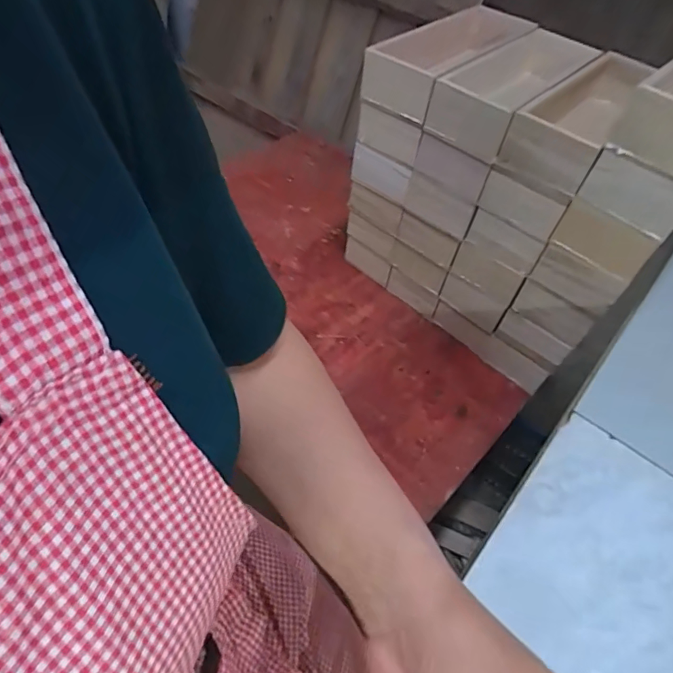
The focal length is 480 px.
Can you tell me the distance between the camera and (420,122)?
60.9cm

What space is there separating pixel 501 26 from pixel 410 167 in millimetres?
238

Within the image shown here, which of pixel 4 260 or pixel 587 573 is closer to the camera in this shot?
pixel 4 260

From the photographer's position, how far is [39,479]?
0.13 m

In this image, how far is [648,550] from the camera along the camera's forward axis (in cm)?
37.6

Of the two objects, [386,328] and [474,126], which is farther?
[386,328]

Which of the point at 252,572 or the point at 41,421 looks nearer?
the point at 41,421

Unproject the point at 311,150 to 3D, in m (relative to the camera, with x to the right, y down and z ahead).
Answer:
(-0.059, -0.444, 1.146)

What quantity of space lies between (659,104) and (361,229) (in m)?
0.47

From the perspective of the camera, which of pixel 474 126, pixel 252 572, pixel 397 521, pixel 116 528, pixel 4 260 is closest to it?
pixel 4 260

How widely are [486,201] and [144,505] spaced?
0.57 meters

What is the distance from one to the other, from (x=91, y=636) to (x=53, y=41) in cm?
17.0

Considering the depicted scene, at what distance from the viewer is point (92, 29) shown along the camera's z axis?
0.15 meters

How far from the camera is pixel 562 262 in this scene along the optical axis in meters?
0.59

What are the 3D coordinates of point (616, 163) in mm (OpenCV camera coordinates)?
(284, -176, 487)

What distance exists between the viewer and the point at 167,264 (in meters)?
0.18

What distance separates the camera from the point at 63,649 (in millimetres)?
135

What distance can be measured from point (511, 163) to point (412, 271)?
262 millimetres

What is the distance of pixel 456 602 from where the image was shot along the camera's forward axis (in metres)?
0.21

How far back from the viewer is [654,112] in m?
0.43

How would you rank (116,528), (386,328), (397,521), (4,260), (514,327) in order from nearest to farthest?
(4,260)
(116,528)
(397,521)
(514,327)
(386,328)

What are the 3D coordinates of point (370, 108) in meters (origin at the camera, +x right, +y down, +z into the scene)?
(0.047, -0.310, 0.650)

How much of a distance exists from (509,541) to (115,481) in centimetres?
31.7
